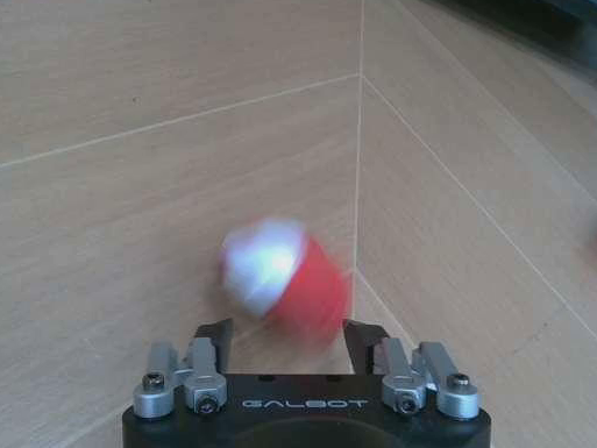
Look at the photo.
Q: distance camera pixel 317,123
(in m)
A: 0.346 m
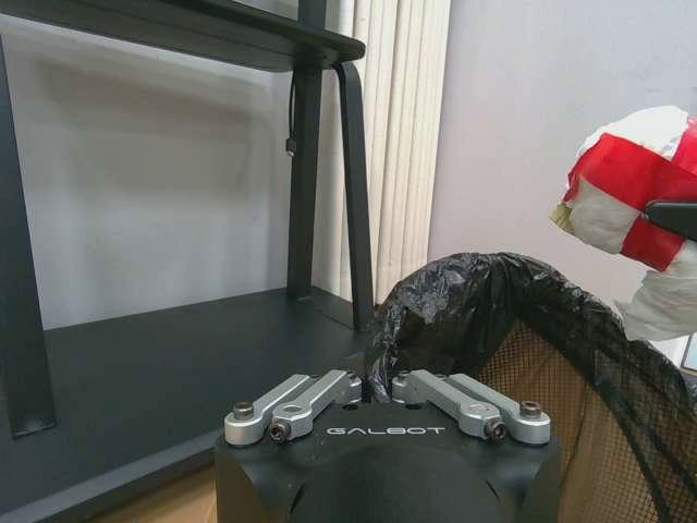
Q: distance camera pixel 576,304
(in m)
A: 0.281 m
